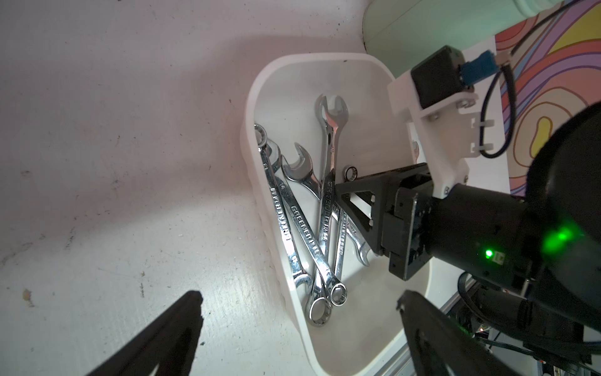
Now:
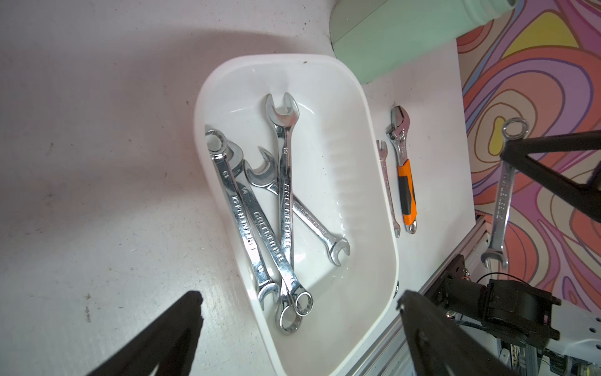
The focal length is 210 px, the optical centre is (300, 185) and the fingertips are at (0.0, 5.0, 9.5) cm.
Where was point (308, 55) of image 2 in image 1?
[348, 53]
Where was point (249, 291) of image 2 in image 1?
[286, 278]
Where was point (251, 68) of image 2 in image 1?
[295, 66]
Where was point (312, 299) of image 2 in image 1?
[346, 291]
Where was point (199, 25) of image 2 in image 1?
[242, 29]
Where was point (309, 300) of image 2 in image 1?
[343, 292]
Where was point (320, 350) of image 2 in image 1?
[348, 348]
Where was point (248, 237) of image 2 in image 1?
[284, 228]
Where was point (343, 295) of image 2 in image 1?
[371, 295]
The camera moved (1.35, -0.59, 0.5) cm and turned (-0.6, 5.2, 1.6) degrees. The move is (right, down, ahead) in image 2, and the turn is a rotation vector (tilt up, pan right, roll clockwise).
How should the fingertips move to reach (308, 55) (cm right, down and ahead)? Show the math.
In image 1: (348, 53)
Lens distortion: small
Without the rotation = (348, 53) rotated by (0.6, -5.2, -1.6) degrees = (325, 51)
Parallax in x = 325 − 308 = 17 px
Pixels from centre = 325 − 300 = 25 px
Depth = (focal length × move right − pixels from centre × move ahead) ÷ parallax = (210 × 1.35 − 25 × 0.5) ÷ 17 = (283.5 − 12.5) ÷ 17 = 271 ÷ 17 = 15.9 cm
Right of the camera ≈ 0.6 cm
Down from the camera ≈ -9.2 cm
Offset = (right, down, depth) − fingertips = (0.6, -9.2, 15.9) − (0.0, 5.0, 9.5) = (0.6, -14.2, 6.4) cm
Would the fingertips close on that exact spot? no
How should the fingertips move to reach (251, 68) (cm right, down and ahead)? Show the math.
In image 1: (295, 66)
Lens distortion: small
Without the rotation = (295, 66) rotated by (0.6, -5.2, -1.6) degrees = (272, 63)
Parallax in x = 272 − 251 = 21 px
Pixels from centre = 272 − 300 = -28 px
Depth = (focal length × move right − pixels from centre × move ahead) ÷ parallax = (210 × 1.35 − (-28) × 0.5) ÷ 21 = (283.5 − (-14)) ÷ 21 = 297.5 ÷ 21 = 14.2 cm
Right of the camera ≈ -3.3 cm
Down from the camera ≈ -7.4 cm
Offset = (right, down, depth) − fingertips = (-3.3, -7.4, 14.2) − (0.0, 5.0, 9.5) = (-3.3, -12.4, 4.7) cm
Would the fingertips close on that exact spot? no
